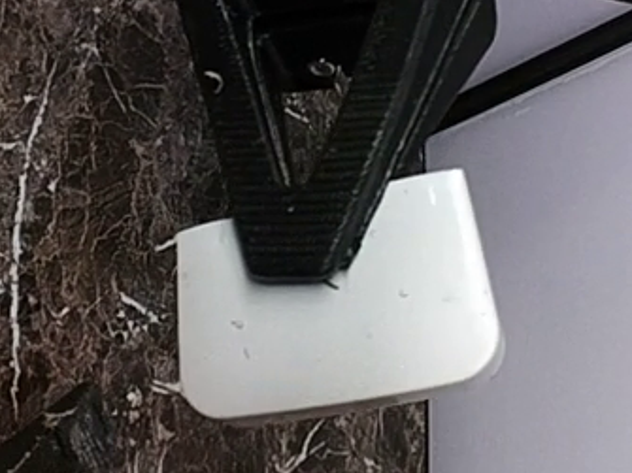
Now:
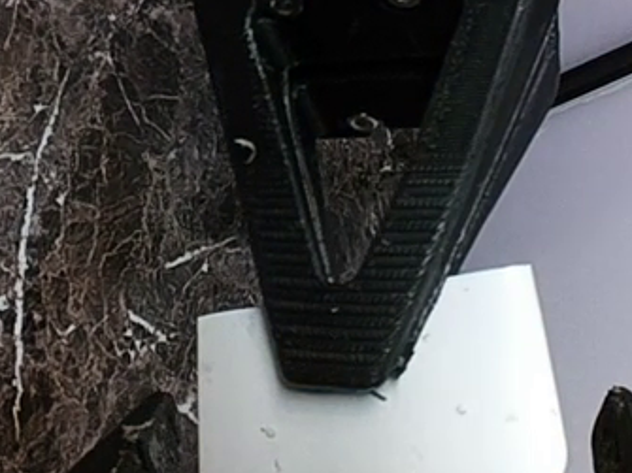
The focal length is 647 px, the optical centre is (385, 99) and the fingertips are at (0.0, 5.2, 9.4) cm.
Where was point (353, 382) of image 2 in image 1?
[308, 270]
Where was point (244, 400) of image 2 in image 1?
[217, 298]
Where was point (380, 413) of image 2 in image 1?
[333, 300]
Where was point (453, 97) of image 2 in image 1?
[388, 25]
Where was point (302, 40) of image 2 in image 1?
out of view
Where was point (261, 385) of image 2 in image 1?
[231, 284]
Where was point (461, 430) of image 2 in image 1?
[404, 311]
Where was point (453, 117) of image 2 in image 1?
[388, 43]
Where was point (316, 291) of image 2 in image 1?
[274, 194]
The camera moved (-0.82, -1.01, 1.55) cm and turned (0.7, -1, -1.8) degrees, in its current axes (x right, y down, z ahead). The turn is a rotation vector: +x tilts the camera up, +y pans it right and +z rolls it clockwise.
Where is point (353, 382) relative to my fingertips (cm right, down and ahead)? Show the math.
Match in image 1: (308, 270)
Lens distortion: too large to triangulate
Depth ≈ 8.2 cm
Right of the camera ≈ -0.4 cm
Down from the camera ≈ 3.9 cm
Offset = (right, down, depth) - fingertips = (-0.4, 3.9, 8.2) - (0.0, 5.2, 9.4) = (-0.4, -1.3, -1.2) cm
Between the fingers? maybe
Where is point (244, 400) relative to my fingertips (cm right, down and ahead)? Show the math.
Match in image 1: (217, 298)
Lens distortion: too large to triangulate
Depth ≈ 8.8 cm
Right of the camera ≈ -2.1 cm
Down from the camera ≈ 4.5 cm
Offset = (right, down, depth) - fingertips = (-2.1, 4.5, 8.8) - (0.0, 5.2, 9.4) = (-2.1, -0.7, -0.6) cm
Between the fingers? maybe
